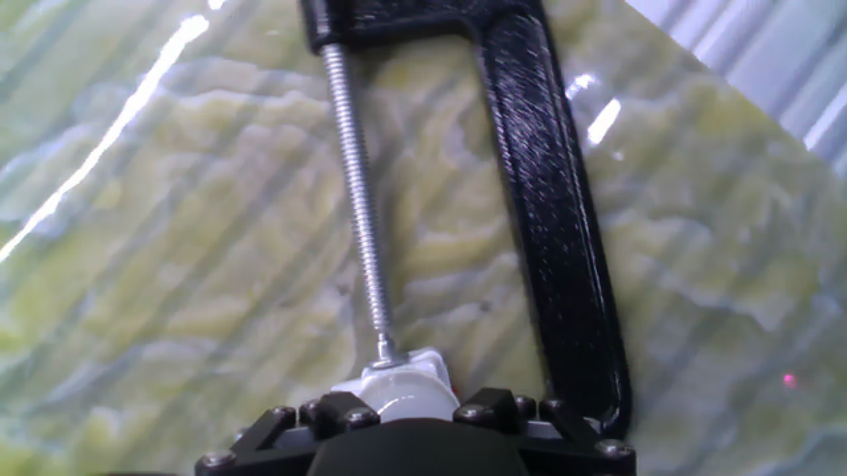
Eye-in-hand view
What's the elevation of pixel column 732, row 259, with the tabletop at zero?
It's 0.0 cm up.
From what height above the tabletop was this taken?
The camera is at 34.3 cm.
